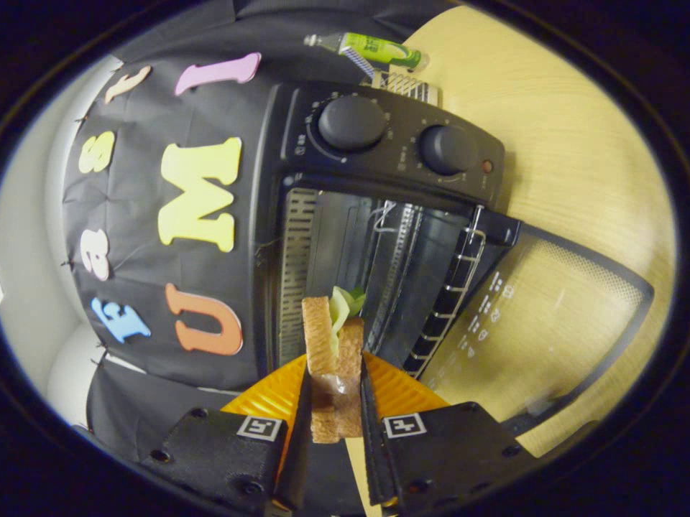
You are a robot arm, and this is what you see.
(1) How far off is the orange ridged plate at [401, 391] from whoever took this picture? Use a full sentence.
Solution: Relative to the camera, the orange ridged plate at [401, 391] sits at a depth of 0.086 metres.
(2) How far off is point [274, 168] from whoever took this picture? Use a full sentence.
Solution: Relative to the camera, point [274, 168] sits at a depth of 0.100 metres.
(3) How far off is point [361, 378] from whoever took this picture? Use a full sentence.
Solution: Relative to the camera, point [361, 378] sits at a depth of 0.102 metres.
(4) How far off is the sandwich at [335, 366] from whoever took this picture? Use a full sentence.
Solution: Relative to the camera, the sandwich at [335, 366] sits at a depth of 0.104 metres.
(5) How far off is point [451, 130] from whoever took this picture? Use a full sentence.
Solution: Relative to the camera, point [451, 130] sits at a depth of 0.101 metres.
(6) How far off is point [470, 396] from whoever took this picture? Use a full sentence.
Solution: Relative to the camera, point [470, 396] sits at a depth of 0.149 metres.
